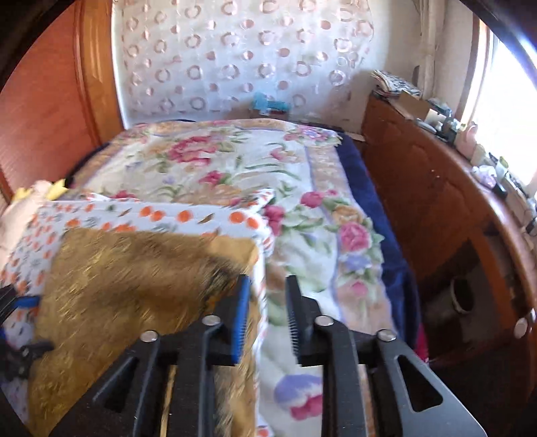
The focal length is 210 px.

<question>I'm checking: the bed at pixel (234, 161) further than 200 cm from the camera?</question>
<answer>no</answer>
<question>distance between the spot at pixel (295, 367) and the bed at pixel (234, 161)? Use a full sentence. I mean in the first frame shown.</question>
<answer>The vector from the spot at pixel (295, 367) to the bed at pixel (234, 161) has a length of 75.6 cm.</answer>
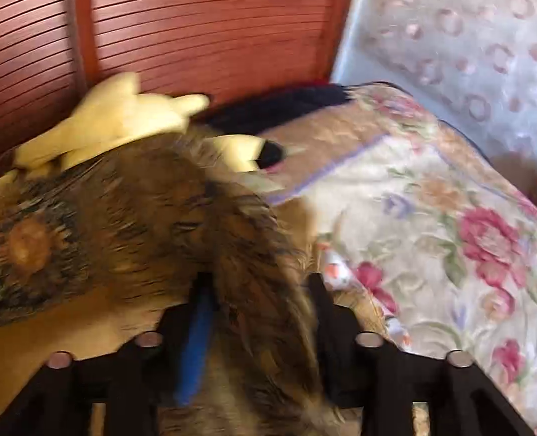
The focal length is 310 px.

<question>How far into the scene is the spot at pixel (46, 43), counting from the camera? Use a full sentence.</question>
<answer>The depth at the spot at pixel (46, 43) is 35.1 cm.</answer>
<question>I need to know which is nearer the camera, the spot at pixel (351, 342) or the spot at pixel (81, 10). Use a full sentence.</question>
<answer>Comparing the spot at pixel (351, 342) and the spot at pixel (81, 10), the smaller distance from the camera belongs to the spot at pixel (351, 342).</answer>
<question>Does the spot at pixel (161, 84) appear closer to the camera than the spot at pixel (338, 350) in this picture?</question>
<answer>no</answer>
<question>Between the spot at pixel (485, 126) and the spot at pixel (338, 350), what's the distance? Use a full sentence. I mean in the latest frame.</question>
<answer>The segment joining the spot at pixel (485, 126) and the spot at pixel (338, 350) has a length of 155.4 cm.</answer>
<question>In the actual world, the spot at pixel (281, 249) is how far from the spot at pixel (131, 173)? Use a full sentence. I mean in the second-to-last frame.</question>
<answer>Between the spot at pixel (281, 249) and the spot at pixel (131, 173), the distance is 72.9 cm.</answer>
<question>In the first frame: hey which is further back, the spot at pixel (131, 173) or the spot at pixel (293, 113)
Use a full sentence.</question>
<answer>Looking at the spot at pixel (131, 173) and the spot at pixel (293, 113), the one further back is the spot at pixel (293, 113).</answer>
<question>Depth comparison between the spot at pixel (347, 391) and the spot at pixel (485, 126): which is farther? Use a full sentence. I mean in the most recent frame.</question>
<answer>Seen from the camera, of the spot at pixel (347, 391) and the spot at pixel (485, 126) the further one is the spot at pixel (485, 126).</answer>
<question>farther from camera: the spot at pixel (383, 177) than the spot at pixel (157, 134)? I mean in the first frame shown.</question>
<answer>yes</answer>
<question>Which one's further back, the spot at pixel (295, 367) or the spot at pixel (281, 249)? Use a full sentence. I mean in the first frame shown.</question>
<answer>Measured from the camera, the farther of the spot at pixel (295, 367) and the spot at pixel (281, 249) is the spot at pixel (281, 249).</answer>
